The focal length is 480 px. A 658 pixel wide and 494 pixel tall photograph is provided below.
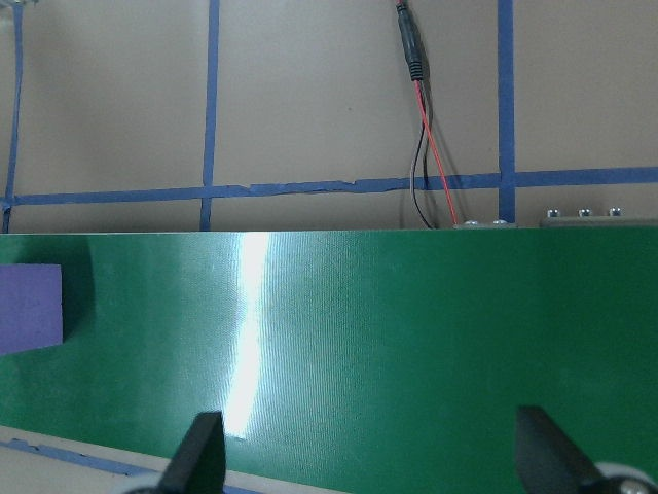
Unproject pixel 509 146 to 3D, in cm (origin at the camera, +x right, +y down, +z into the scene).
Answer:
(11.8, -6.6, 31.7)

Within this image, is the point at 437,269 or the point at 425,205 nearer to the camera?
the point at 437,269

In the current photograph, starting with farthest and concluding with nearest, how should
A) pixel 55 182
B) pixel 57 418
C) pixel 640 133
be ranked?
pixel 55 182, pixel 57 418, pixel 640 133

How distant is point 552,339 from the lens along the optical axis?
0.781 feet

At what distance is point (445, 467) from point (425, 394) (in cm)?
3.8

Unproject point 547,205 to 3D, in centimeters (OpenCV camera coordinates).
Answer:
(13.8, -2.6, 30.7)

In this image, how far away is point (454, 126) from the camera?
1.086 feet

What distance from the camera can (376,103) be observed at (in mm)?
353

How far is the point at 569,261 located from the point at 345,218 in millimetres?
162

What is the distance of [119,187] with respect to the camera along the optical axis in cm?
43.5

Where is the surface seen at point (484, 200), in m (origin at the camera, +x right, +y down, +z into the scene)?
(0.102, -0.031, 0.321)

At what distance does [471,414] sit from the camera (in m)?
0.25

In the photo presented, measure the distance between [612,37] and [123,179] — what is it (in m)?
0.40

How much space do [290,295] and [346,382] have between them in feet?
0.20

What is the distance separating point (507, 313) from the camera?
24.6 cm

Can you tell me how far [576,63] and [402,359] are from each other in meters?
0.22

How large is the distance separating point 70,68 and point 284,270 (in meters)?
0.35

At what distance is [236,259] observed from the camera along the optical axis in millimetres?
305

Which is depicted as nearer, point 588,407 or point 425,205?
point 588,407

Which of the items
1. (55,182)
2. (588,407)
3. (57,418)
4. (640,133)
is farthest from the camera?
(55,182)

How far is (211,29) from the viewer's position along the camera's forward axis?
1.350ft

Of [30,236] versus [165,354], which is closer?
[165,354]

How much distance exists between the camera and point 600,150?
29.8 cm
